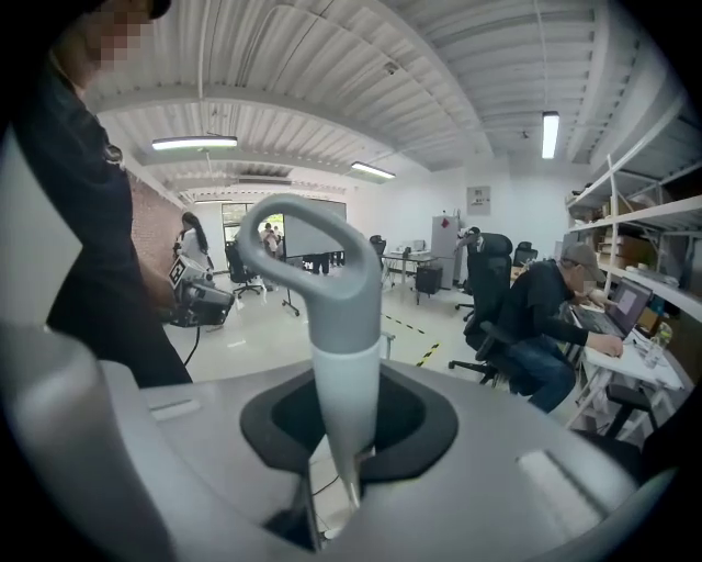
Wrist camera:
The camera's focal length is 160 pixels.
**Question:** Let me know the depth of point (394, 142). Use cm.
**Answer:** Somewhere near 258 cm.

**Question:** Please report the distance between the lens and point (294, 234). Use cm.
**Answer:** I'd estimate 235 cm.

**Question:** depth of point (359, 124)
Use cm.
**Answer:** That's 210 cm.

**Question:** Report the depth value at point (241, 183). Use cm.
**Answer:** It's about 339 cm away.

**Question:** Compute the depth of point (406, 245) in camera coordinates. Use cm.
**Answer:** It's 340 cm away.

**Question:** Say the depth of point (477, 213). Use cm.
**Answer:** Estimated at 274 cm.

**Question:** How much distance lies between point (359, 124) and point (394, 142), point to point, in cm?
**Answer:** Approximately 84 cm.

